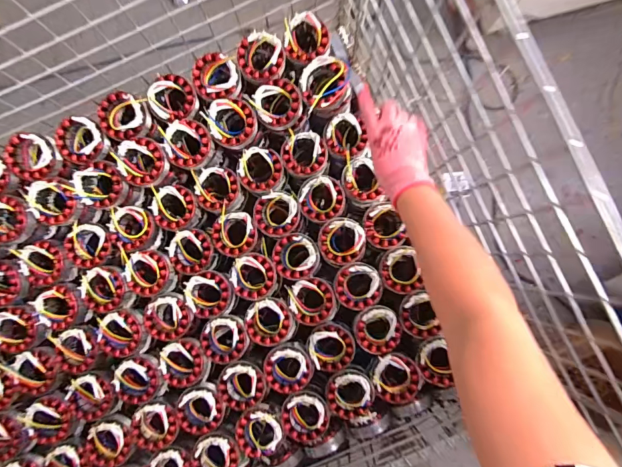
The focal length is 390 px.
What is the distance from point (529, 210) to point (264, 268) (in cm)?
45.5

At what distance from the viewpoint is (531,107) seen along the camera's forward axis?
3.816ft

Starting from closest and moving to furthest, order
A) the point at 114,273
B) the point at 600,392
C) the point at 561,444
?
the point at 561,444
the point at 600,392
the point at 114,273

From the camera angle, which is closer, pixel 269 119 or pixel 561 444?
pixel 561 444

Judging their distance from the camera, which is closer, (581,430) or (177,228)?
(581,430)

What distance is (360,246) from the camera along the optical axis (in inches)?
28.78

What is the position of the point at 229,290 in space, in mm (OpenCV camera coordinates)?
(-152, 107, 728)

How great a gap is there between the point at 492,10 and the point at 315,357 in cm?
100.1

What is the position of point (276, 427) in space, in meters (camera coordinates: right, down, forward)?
(-0.063, 0.346, 0.693)

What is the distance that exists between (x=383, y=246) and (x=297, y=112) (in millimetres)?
296

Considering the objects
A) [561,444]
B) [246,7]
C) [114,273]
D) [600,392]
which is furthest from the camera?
[114,273]

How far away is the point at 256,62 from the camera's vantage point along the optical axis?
0.773 m

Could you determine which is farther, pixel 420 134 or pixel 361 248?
pixel 361 248

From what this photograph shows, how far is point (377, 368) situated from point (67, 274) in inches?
24.12

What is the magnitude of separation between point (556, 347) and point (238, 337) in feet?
1.624

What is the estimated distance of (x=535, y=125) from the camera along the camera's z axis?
3.871 feet

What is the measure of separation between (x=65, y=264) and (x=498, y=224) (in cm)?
74.7

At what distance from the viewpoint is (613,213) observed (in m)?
0.322

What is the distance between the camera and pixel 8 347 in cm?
72.4

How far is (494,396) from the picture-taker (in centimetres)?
27.8

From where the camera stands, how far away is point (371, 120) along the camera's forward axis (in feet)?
1.734

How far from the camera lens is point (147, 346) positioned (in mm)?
753

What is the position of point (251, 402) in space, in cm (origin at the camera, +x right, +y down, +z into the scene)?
(-11.0, 31.2, 71.4)
